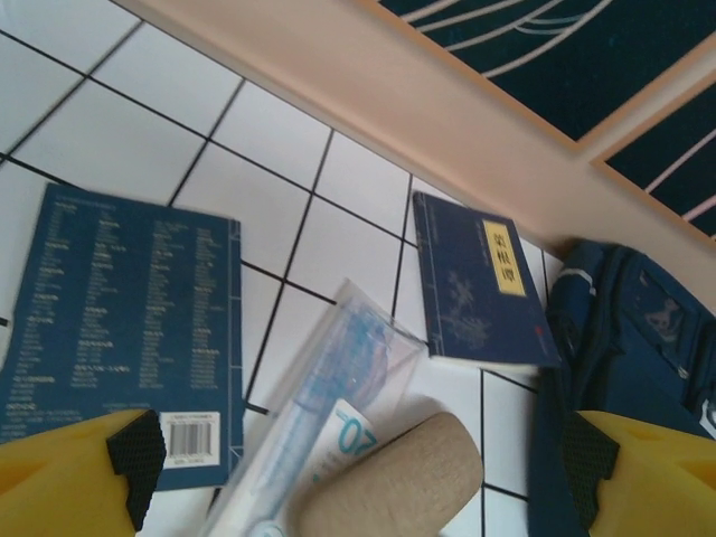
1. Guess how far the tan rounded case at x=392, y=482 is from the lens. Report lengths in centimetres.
I'd say 26.8 centimetres.
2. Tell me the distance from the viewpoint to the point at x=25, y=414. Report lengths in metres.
Its depth is about 0.218 metres.
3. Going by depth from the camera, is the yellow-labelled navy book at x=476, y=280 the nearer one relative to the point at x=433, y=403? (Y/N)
N
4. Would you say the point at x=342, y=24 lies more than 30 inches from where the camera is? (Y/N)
N
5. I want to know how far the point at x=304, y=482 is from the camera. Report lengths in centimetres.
27.8 centimetres or so.
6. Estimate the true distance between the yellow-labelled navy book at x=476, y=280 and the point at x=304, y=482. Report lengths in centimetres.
That's roughly 25.5 centimetres.
